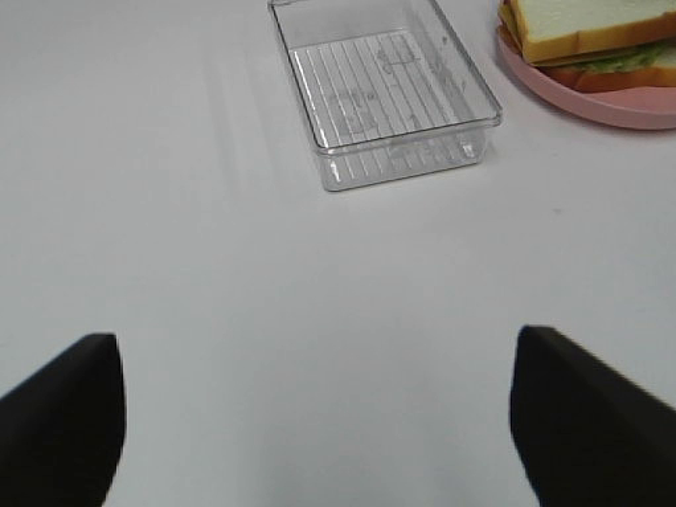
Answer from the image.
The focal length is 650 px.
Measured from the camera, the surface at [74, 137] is 19.8 in away.
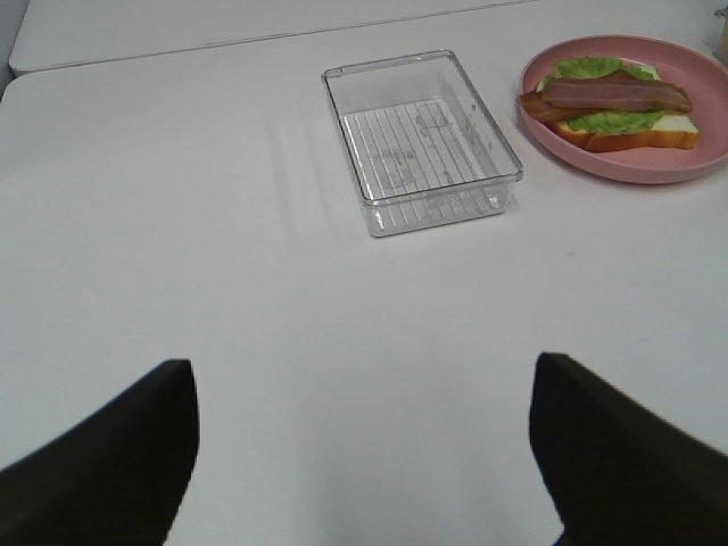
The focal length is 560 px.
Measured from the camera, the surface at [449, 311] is 16.6 in away.
